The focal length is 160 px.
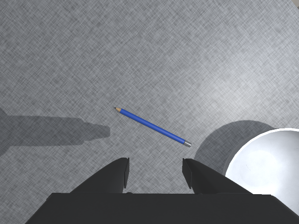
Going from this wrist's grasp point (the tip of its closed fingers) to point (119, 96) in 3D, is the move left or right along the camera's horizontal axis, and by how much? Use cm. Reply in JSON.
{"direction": "left", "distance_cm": 5.1}

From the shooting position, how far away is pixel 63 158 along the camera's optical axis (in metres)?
0.255

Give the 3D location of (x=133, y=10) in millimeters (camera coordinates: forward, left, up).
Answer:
(229, 22, 144)

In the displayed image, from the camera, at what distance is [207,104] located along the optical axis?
0.249m

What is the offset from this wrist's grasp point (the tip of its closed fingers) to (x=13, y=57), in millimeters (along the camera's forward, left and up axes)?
(93, 201, 124)

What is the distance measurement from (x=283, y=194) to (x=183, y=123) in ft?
0.641

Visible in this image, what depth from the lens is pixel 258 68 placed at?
244 mm

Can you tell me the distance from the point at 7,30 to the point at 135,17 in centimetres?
18.0

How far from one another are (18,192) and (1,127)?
4.23 inches

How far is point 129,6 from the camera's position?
8.98 inches

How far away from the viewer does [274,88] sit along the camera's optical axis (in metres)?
0.248

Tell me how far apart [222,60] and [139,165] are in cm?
20.5

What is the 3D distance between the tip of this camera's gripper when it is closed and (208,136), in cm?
14.5

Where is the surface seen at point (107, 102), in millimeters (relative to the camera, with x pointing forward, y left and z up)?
(245, 63, 14)

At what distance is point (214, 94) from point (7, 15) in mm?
315

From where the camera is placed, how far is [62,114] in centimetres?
24.6

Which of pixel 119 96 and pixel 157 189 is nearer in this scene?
pixel 119 96

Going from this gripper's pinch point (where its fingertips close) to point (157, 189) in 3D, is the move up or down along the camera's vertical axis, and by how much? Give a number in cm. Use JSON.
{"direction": "down", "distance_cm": 8.2}

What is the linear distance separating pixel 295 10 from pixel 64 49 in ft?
1.111

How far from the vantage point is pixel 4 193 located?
0.853 feet

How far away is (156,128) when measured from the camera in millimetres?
244

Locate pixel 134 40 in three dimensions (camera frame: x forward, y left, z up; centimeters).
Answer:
(23.4, 2.1, 10.4)

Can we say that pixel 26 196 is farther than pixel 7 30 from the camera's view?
Yes

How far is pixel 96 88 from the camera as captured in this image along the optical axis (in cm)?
24.2
